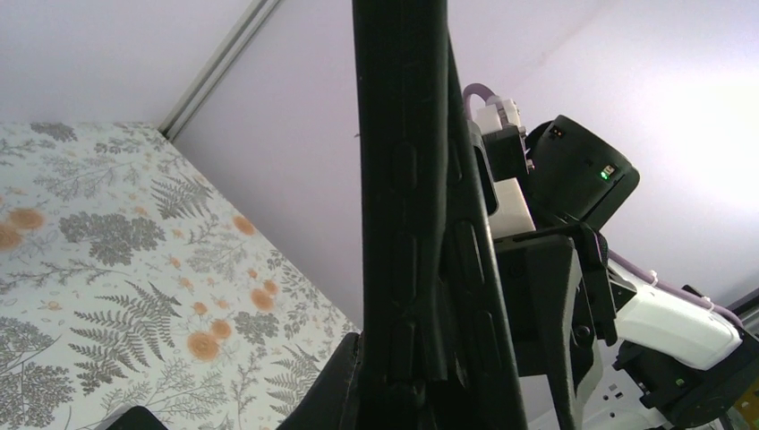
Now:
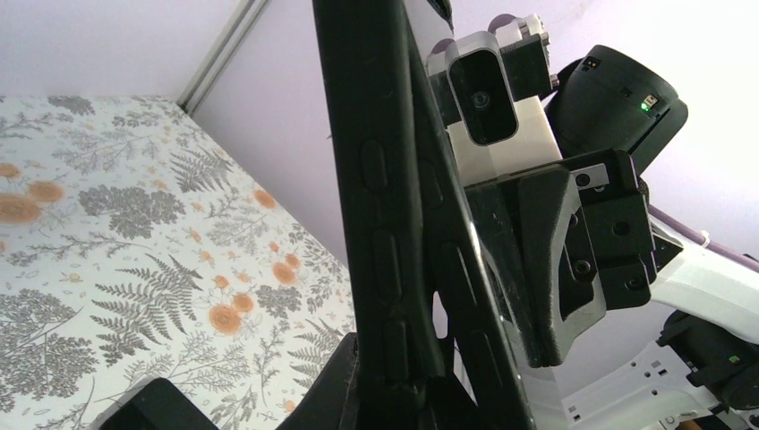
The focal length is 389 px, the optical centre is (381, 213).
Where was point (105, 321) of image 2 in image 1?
[83, 349]
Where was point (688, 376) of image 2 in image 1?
[641, 399]
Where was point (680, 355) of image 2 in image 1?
[633, 378]
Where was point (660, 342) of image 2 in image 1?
[615, 366]
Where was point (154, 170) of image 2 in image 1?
[135, 197]
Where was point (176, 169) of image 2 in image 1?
[157, 196]
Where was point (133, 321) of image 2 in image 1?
[112, 348]
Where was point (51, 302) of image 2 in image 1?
[29, 330]
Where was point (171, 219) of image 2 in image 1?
[151, 245]
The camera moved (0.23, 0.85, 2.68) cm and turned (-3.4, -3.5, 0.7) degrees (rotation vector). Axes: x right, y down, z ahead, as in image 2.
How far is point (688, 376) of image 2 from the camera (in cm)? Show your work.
Match in image 1: (641, 399)
Lens distortion: small
With the camera's turn undone = (641, 399) rotated by (3.4, 3.5, -0.7) degrees = (671, 375)
Parallax in x = 671 - 688 = -17 px
Pixels from centre = 671 - 381 = 290 px
Depth = (focal length * move right - pixels from centre * move ahead) / parallax = (389 * 0.23 - 290 * 2.68) / (-17) = (89.47 - 777.2) / (-17) = -687.73 / (-17) = 40.5 cm
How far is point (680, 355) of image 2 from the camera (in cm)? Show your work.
Match in image 1: (633, 378)
Lens distortion: small
With the camera's turn undone = (633, 378) rotated by (3.4, 3.5, -0.7) degrees = (664, 354)
Parallax in x = 664 - 680 = -16 px
Pixels from centre = 664 - 381 = 283 px
Depth = (focal length * move right - pixels from centre * move ahead) / parallax = (389 * 0.23 - 283 * 2.68) / (-16) = (89.47 - 758.44) / (-16) = -668.97 / (-16) = 41.8 cm
